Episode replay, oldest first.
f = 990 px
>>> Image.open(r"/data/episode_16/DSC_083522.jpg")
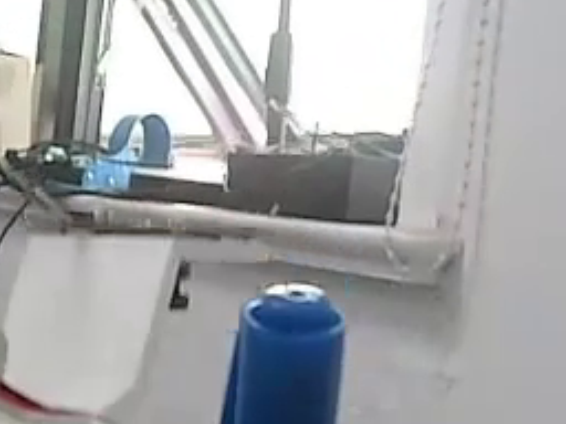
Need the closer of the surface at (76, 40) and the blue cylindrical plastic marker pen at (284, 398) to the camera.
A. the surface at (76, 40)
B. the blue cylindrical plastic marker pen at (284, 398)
B. the blue cylindrical plastic marker pen at (284, 398)
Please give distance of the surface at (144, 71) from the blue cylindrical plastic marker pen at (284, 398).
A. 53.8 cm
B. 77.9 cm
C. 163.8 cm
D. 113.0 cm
C. 163.8 cm
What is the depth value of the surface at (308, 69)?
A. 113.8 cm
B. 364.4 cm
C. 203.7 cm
A. 113.8 cm
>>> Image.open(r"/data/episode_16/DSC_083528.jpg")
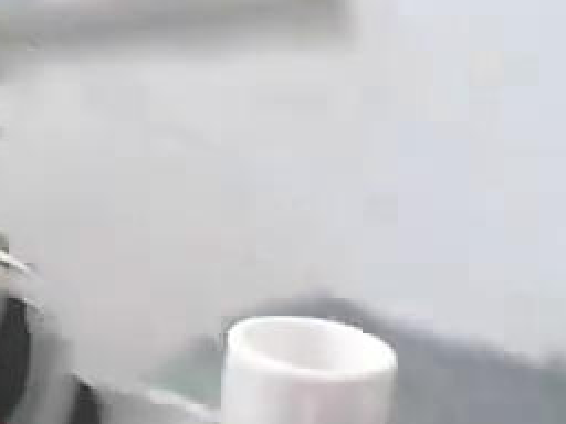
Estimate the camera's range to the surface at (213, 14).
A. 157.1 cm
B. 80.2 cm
B. 80.2 cm
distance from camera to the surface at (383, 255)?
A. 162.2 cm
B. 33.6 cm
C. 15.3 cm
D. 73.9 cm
D. 73.9 cm
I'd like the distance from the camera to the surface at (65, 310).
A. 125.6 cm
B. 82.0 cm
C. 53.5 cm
A. 125.6 cm
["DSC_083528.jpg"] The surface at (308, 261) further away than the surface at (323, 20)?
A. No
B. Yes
B. Yes
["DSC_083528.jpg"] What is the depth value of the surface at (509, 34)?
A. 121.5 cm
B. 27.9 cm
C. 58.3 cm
C. 58.3 cm
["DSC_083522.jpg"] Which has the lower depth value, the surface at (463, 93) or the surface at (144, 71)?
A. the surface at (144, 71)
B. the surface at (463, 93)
B. the surface at (463, 93)
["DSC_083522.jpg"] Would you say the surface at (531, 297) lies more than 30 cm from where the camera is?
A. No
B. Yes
B. Yes
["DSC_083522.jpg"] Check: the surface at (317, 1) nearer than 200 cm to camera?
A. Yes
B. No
A. Yes
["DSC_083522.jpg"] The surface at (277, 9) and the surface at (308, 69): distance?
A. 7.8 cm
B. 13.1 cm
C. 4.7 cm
A. 7.8 cm
